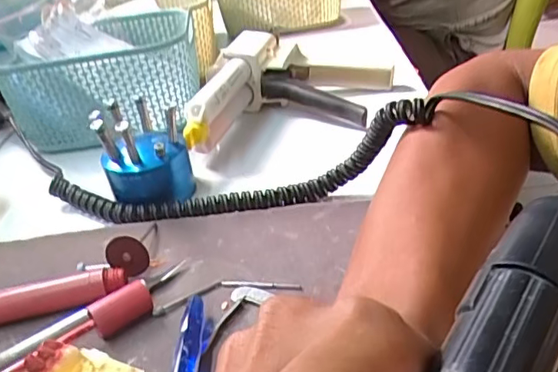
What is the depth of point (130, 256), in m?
0.311
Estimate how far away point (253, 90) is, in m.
0.447
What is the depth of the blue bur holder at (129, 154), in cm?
37.8
